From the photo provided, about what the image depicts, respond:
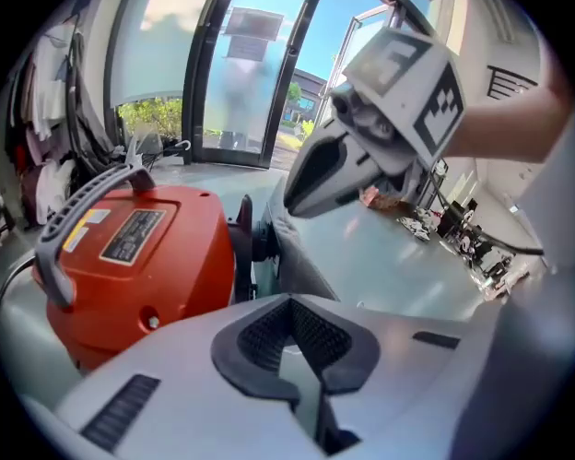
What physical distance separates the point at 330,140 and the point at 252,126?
4.166 ft

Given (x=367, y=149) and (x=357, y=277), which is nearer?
(x=367, y=149)

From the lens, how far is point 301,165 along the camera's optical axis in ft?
0.481

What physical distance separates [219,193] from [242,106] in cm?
78.1

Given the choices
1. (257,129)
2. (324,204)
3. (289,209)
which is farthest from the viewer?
(257,129)

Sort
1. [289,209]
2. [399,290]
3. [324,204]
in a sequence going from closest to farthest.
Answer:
[324,204] → [289,209] → [399,290]

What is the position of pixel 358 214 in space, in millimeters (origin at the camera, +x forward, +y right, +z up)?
(1197, 659, 145)

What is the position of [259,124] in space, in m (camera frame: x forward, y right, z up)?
(1.034, -0.246, 0.915)

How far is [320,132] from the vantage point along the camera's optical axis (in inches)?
5.16

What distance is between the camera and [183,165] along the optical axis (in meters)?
1.015

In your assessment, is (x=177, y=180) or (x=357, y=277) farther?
(x=177, y=180)

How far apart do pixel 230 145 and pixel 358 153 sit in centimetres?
135.2

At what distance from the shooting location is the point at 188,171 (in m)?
0.954

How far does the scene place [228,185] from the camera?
93.7 centimetres

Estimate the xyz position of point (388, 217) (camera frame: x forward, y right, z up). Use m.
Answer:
(1.376, 1.146, 0.148)

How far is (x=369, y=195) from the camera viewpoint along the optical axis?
1.374 meters

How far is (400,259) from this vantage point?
35.07 inches

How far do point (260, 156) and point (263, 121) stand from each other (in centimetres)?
31.7

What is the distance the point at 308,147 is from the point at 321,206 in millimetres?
72

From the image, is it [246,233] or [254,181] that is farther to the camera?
[254,181]

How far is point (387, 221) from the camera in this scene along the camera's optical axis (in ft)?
4.196

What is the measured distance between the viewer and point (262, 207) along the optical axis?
0.842 meters

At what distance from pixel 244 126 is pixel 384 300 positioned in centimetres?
161.2
